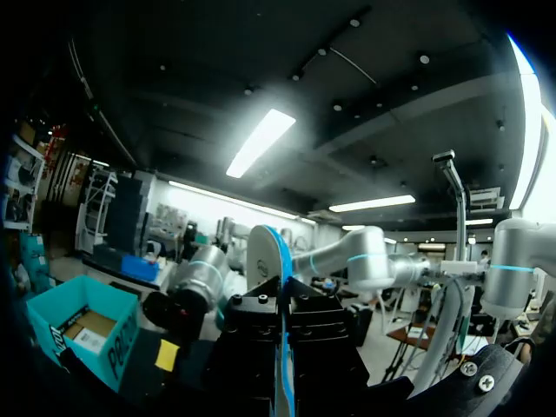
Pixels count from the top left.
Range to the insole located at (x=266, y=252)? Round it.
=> The insole located at (x=266, y=252) sits about 13 cm away.
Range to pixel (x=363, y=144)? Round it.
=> Pixel (x=363, y=144) sits about 243 cm away.
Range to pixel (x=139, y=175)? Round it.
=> Pixel (x=139, y=175) sits about 381 cm away.
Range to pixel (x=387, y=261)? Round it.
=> Pixel (x=387, y=261) sits about 45 cm away.
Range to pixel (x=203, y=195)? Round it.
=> Pixel (x=203, y=195) sits about 447 cm away.
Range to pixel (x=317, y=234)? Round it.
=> Pixel (x=317, y=234) sits about 474 cm away.
